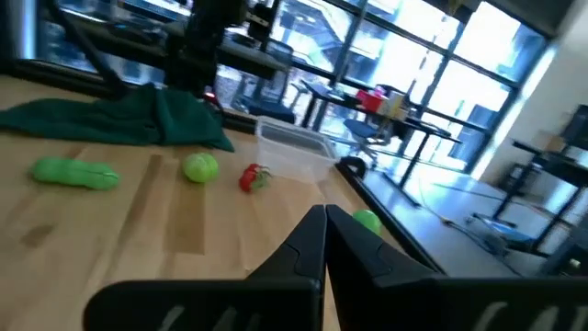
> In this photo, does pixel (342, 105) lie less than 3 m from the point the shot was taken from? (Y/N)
Y
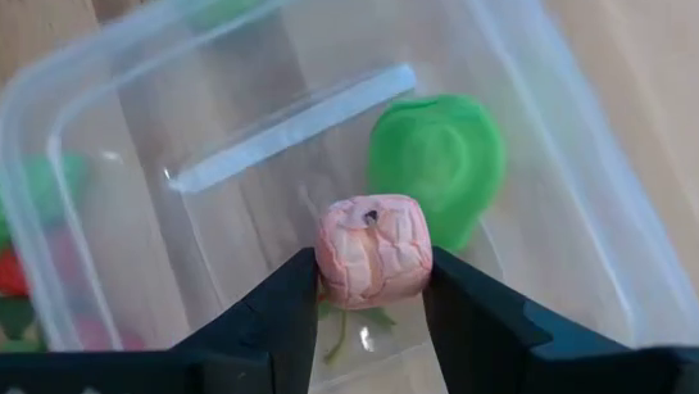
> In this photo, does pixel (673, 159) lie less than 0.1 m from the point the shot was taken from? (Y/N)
N
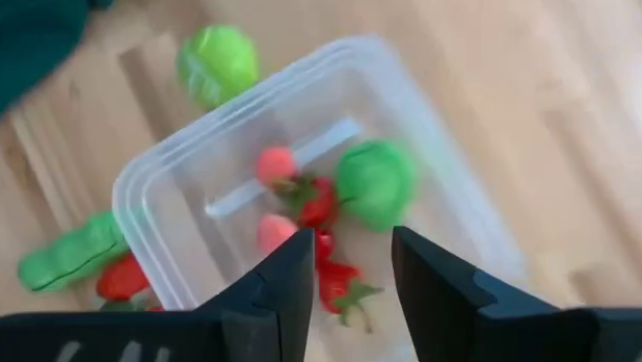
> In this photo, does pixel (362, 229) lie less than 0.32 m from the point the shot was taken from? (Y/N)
Y
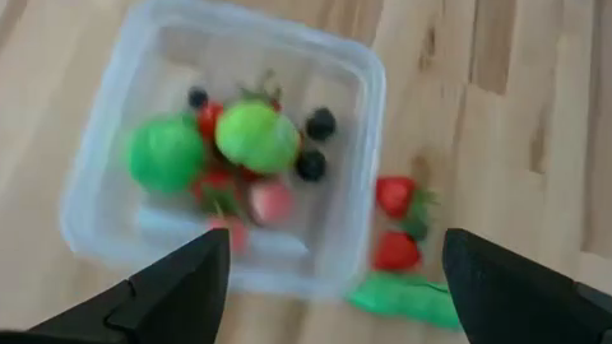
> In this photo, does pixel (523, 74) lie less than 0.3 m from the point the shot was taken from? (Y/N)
N
